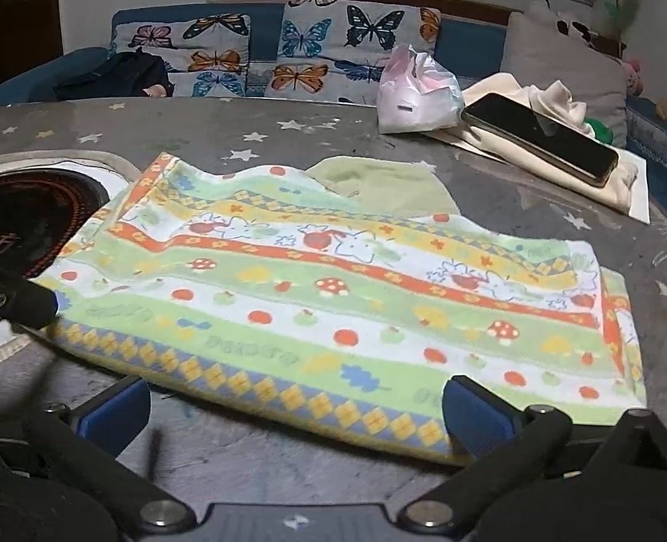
Prompt: Which sits closer to the camera, pixel [194, 238] or pixel [421, 18], in this frame?
A. pixel [421, 18] B. pixel [194, 238]
Response: B. pixel [194, 238]

Prompt: So how far away from us is pixel [274, 131] in this picture?
A. 16.9 inches B. 3.6 inches C. 7.8 inches
Response: A. 16.9 inches

Prompt: I'm trying to figure out how much farther back pixel [473, 66] is than pixel [229, 290]. Any idea?
A. 39.8 inches B. 83.5 inches C. 57.7 inches
Response: C. 57.7 inches

